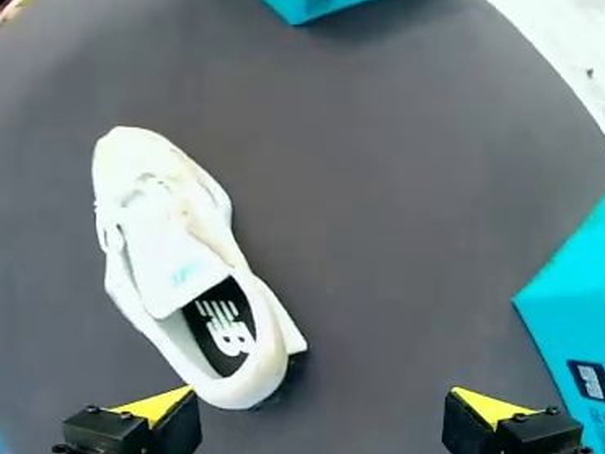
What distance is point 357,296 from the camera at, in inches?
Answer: Around 12.2 in.
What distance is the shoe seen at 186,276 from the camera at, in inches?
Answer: Around 8.8 in.
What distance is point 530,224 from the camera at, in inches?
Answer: Around 12.8 in.
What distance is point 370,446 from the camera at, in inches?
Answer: Around 10.7 in.
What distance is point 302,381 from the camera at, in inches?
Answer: Around 11.5 in.
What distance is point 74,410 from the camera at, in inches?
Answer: Around 11.0 in.
